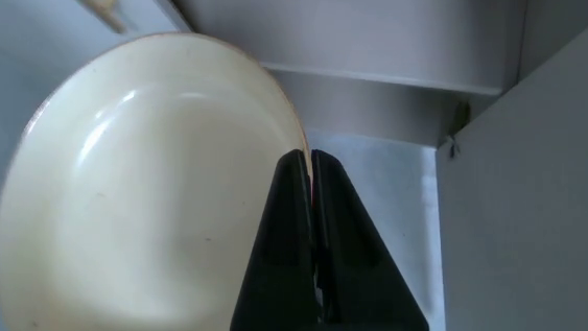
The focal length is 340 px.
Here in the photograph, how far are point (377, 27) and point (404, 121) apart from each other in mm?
288

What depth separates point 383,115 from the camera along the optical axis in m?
0.730

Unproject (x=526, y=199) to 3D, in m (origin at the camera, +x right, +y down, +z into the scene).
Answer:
(0.243, 0.036, 0.365)

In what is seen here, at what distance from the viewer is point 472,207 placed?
0.519 metres

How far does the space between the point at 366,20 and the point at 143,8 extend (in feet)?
0.938

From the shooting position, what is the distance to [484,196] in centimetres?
47.6

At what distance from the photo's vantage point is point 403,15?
472mm

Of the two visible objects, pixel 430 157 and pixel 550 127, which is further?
pixel 430 157

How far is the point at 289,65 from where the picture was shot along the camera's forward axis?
48.4cm

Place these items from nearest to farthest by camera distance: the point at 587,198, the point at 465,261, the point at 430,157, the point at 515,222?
the point at 587,198
the point at 515,222
the point at 465,261
the point at 430,157

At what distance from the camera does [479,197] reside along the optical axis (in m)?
0.493

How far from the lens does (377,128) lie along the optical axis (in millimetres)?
728

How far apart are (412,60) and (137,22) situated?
13.61 inches

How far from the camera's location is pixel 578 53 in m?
0.301

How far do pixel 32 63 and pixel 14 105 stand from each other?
14.3 cm

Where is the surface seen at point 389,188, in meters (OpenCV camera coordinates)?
(0.221, 0.054, 0.810)

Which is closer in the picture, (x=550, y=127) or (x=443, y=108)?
(x=550, y=127)
